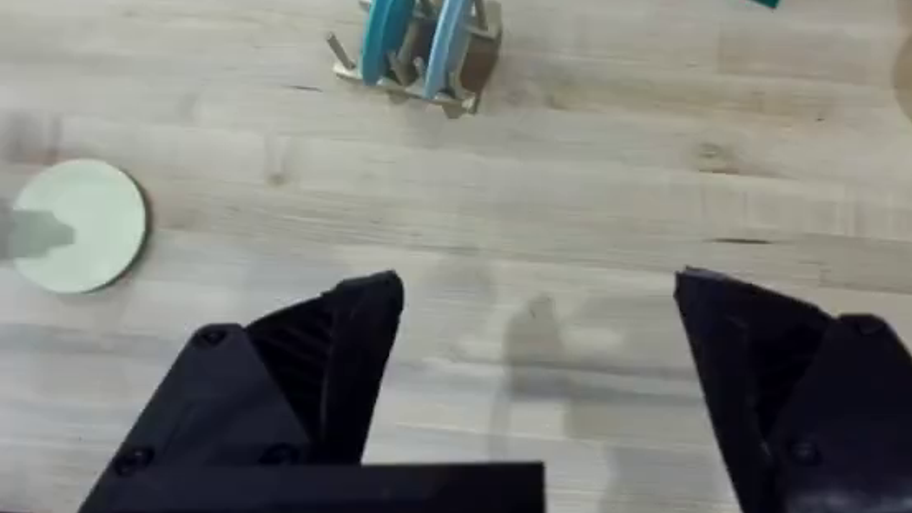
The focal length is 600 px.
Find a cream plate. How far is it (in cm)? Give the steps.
Position in the image: (75, 226)
Edges: (14, 225), (150, 225)
Size in pixels = 150 - 14 = 136 px
True size: about 11.9 cm
Depth = focal length * true size / size in pixels = 600 * 11.9 / 136 = 52.5 cm
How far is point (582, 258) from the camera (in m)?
0.51
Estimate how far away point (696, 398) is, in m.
0.50
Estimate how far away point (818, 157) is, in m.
0.52
